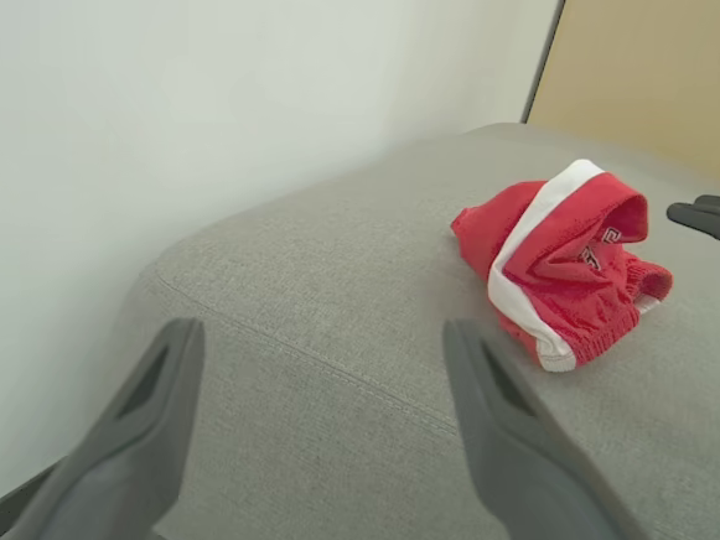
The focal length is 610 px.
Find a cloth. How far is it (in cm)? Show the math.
Location: (570, 290)
Endpoints: (492, 303), (646, 221)
Apparent span = sqrt((646 - 492)^2 + (303 - 221)^2) = 174 px
True span: about 10.9 cm
Depth = focal length * true span / apparent span = 610 * 10.9 / 174 = 38.2 cm
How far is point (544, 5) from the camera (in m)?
1.58
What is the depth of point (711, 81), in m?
1.57
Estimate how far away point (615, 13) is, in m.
1.61
